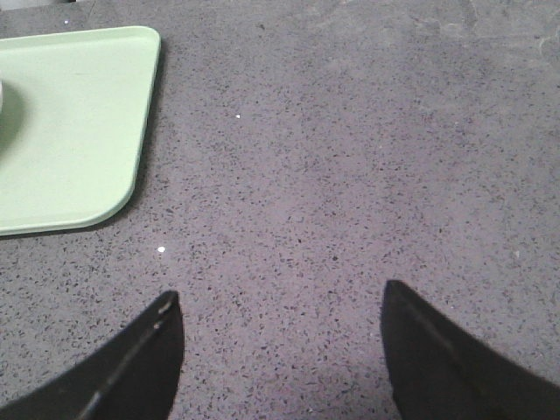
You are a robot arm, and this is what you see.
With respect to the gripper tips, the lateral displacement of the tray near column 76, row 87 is 0.20 m to the left.
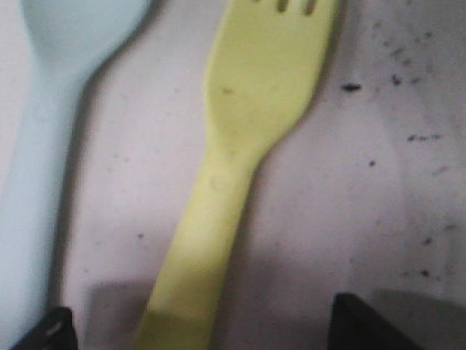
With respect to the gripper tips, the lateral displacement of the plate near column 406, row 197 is 0.04 m to the right.
